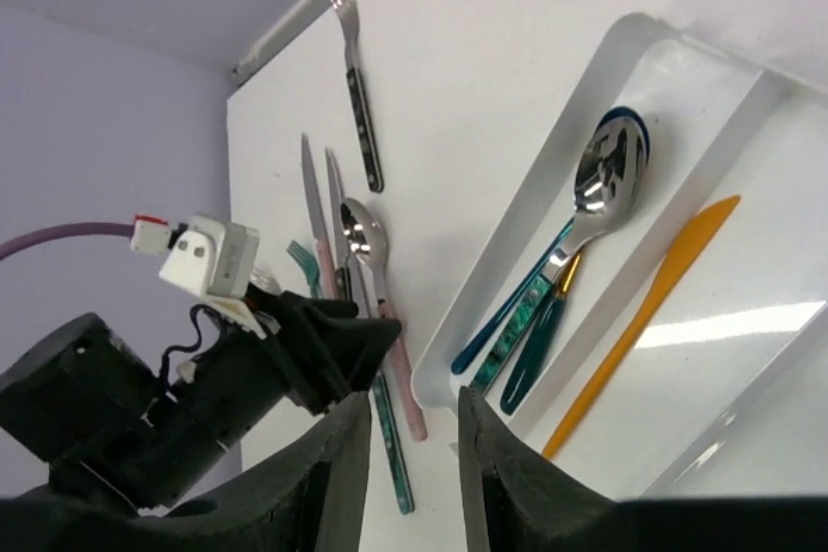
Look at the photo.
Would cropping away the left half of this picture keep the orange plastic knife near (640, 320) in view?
yes
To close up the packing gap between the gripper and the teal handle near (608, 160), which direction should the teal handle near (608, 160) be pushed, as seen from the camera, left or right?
left
